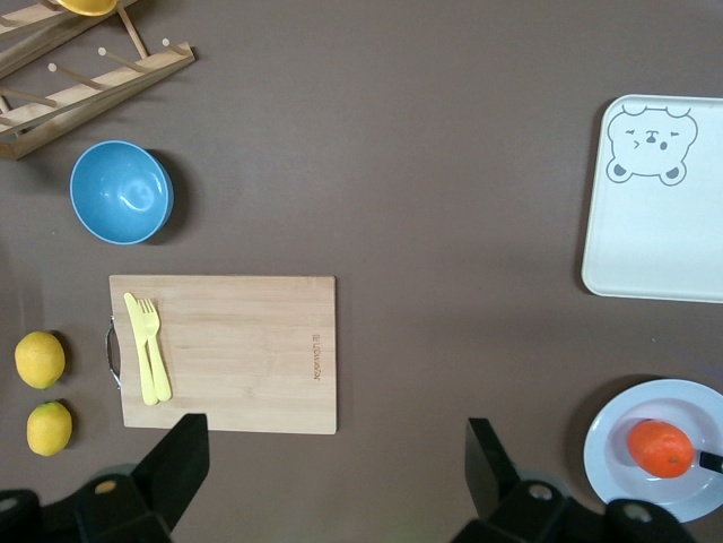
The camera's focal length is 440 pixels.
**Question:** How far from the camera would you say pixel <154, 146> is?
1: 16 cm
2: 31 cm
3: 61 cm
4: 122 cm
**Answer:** 3

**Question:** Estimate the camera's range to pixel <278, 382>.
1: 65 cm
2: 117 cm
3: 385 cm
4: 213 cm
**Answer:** 1

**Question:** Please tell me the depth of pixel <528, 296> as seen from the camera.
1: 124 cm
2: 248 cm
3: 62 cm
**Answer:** 3

